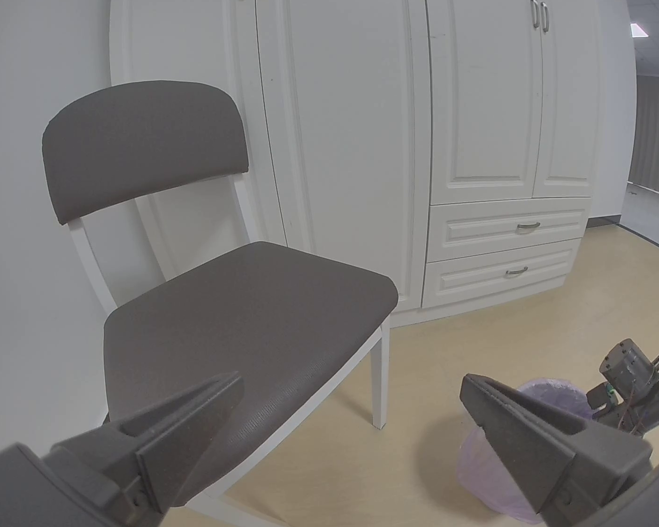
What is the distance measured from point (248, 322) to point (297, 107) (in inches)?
18.49

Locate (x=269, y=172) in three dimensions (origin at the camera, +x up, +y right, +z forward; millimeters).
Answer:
(216, -147, 559)

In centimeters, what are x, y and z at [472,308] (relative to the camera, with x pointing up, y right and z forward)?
(-17.9, 55.3, 84.6)

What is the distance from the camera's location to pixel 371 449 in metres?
0.492

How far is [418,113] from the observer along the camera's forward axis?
511 mm

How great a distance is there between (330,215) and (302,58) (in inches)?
15.01

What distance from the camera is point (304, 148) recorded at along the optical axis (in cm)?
53.9

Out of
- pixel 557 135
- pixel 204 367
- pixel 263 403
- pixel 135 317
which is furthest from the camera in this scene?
pixel 557 135

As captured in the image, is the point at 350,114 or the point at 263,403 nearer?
the point at 263,403

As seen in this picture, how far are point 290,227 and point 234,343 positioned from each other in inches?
16.02

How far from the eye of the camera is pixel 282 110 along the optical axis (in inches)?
19.40

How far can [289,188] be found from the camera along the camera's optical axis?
58.2cm

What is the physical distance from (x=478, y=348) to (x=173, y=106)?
1.024 metres

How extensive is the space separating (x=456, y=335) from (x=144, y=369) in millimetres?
857

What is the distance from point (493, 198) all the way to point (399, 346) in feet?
1.845

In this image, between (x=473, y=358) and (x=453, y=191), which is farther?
(x=473, y=358)

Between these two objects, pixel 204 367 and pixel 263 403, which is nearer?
pixel 263 403

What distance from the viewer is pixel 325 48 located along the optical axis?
0.431 meters

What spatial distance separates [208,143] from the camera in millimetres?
425

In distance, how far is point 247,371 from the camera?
0.230m

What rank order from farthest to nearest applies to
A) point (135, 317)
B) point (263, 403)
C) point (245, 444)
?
point (135, 317), point (263, 403), point (245, 444)

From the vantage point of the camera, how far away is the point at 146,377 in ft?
0.732

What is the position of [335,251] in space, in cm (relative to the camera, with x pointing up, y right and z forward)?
(3.3, 1.7, 67.5)
